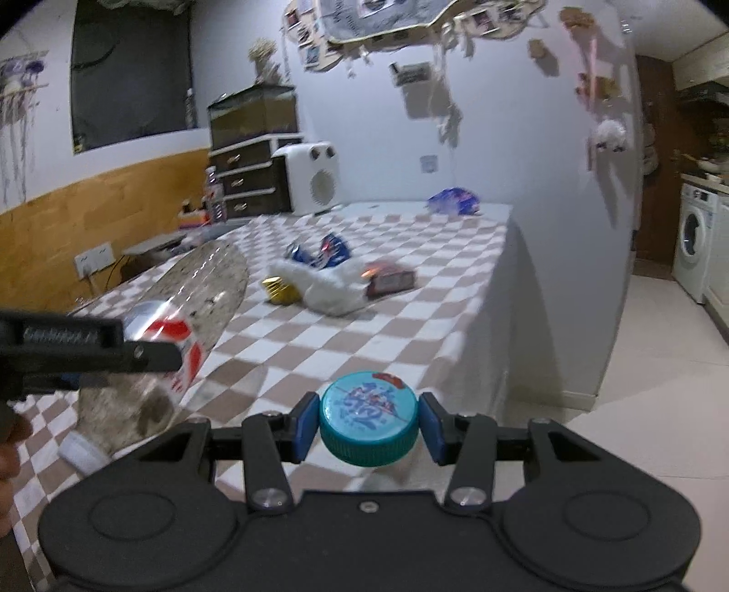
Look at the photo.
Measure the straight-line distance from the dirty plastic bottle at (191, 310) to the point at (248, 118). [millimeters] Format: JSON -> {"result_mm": 1091}
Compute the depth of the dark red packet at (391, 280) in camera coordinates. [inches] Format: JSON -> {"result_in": 16.5}
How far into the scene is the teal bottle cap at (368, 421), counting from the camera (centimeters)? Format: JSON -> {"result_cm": 12.0}
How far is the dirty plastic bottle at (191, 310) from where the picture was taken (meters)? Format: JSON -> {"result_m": 0.191}
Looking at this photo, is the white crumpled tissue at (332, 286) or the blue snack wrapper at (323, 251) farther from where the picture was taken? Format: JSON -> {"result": "blue snack wrapper"}
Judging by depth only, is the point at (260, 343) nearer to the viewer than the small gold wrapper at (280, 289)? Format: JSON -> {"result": true}
